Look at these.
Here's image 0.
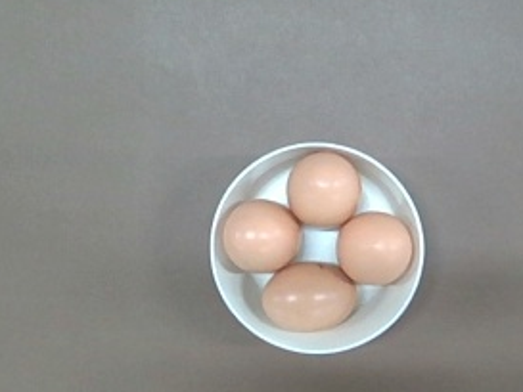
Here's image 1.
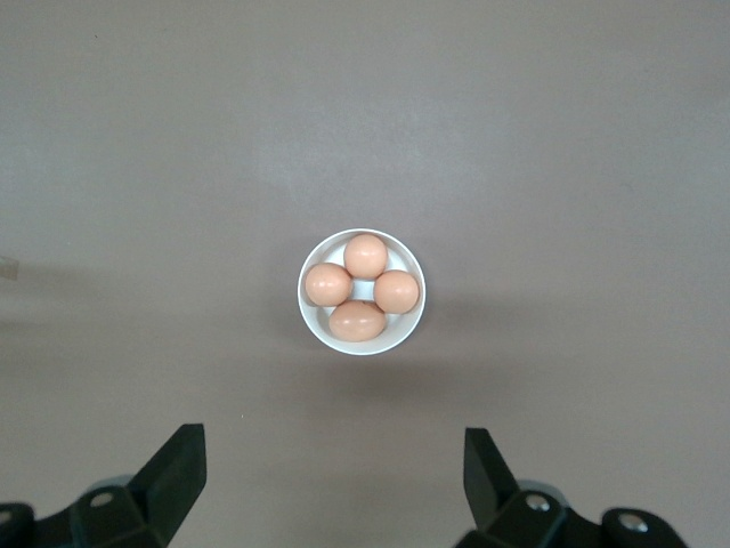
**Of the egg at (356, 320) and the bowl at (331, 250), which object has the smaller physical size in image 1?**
The egg

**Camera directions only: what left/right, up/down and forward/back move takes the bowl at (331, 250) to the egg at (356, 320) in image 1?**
2.5 centimetres to the right, 6.7 centimetres down and 1.3 centimetres back

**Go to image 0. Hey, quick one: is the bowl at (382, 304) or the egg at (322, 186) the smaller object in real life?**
The egg

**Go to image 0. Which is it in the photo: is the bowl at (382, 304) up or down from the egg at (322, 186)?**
Down

